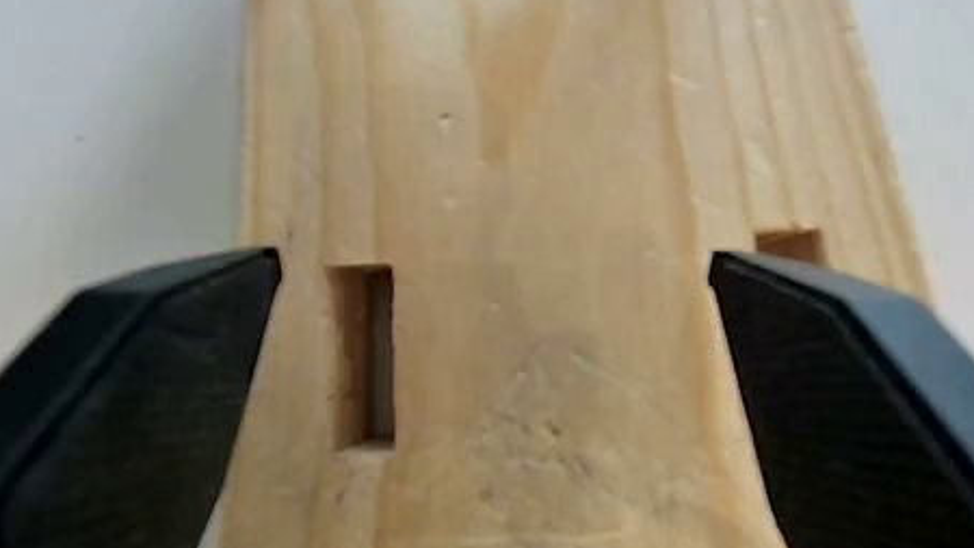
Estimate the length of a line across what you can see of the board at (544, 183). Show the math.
Real size ~ 13.0 cm
Endpoints: (244, 168), (901, 203)
Apparent size = sqrt((901 - 244)**2 + (203 - 168)**2) = 658 px
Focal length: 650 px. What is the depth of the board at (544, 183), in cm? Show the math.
Distance = focal length * real size / apparent size = 650 * 13.0 / 658 = 12.8 cm
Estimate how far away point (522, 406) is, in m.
0.12
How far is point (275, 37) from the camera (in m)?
0.14
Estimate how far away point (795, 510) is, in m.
0.08
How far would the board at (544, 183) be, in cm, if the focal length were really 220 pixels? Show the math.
Distance = focal length * real size / apparent size = 220 * 13.0 / 658 = 4.3 cm
